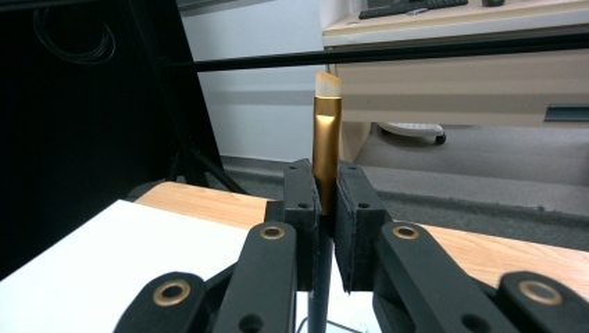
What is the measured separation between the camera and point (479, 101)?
116.1 centimetres

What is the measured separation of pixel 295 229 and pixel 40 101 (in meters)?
1.407

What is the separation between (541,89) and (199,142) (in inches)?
56.87

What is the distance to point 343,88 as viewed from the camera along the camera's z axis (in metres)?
1.358

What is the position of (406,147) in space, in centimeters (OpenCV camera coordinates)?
(66.1, -10.8, 177.3)

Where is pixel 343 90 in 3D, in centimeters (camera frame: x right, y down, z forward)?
(22.6, -34.0, 136.4)

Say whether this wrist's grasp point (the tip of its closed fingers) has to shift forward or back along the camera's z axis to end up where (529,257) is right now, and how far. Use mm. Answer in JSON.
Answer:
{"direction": "forward", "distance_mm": 226}

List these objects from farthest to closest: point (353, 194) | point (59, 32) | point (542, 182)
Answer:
point (542, 182) > point (59, 32) > point (353, 194)

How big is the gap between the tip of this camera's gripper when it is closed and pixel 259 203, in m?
0.406

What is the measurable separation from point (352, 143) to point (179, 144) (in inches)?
35.69

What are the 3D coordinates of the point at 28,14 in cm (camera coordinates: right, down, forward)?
(-93.8, -53.7, 106.4)

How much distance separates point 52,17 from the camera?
3.688 ft

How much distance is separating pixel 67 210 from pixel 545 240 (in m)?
1.827

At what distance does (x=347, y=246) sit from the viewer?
0.081 metres

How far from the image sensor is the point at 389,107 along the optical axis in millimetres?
1326

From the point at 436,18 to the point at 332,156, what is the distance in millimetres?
1177

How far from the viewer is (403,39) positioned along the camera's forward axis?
1.098 m

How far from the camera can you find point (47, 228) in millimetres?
1161

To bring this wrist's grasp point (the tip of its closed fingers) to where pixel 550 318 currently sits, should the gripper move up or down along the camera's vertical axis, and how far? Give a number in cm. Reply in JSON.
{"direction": "down", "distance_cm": 1.8}

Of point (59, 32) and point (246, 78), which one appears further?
point (246, 78)

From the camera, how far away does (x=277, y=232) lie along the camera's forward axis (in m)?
0.072

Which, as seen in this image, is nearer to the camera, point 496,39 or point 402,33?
point 496,39

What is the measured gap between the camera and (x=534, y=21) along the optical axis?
0.913 meters

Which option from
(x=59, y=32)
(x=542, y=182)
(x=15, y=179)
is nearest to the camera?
(x=15, y=179)

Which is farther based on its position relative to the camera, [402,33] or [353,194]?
[402,33]

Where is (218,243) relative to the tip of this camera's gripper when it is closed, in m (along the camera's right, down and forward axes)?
(-0.112, 0.100, 0.301)

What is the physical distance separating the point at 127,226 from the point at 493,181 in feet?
4.907
